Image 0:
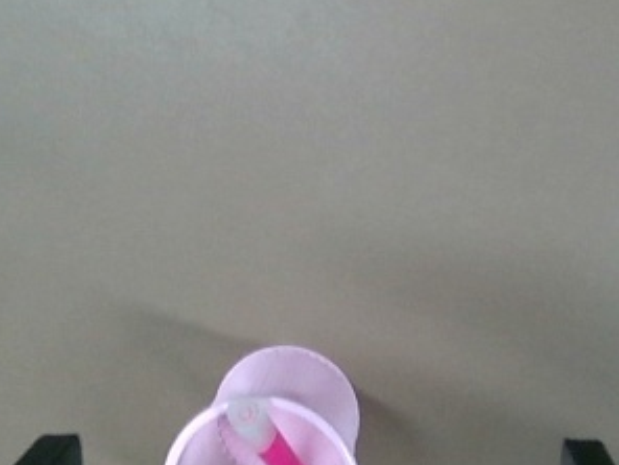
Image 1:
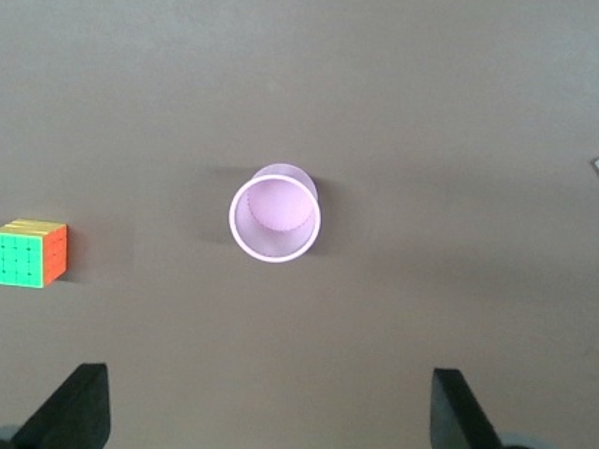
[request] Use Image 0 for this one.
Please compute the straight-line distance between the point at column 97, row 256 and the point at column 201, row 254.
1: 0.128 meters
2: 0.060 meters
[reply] 2
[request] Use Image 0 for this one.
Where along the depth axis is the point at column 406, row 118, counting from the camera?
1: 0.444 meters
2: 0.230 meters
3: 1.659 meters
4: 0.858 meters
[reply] 1
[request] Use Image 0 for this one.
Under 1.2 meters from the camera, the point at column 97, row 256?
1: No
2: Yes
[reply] 2
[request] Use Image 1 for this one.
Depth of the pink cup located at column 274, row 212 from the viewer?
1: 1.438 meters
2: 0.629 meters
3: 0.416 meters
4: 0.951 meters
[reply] 2
